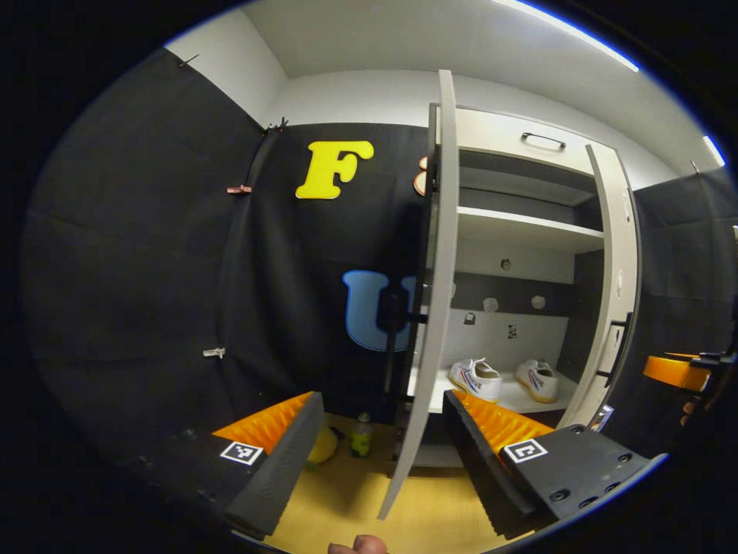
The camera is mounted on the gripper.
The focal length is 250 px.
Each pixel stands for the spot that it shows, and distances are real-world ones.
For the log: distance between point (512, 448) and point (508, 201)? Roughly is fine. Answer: 765 mm
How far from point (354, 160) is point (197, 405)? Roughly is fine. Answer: 1282 mm
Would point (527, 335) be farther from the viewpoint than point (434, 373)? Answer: yes
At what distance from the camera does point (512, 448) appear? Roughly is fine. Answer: 59 mm
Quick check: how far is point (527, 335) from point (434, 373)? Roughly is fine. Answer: 617 mm
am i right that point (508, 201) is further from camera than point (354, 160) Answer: no
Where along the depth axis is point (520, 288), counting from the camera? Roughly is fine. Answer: 625 mm
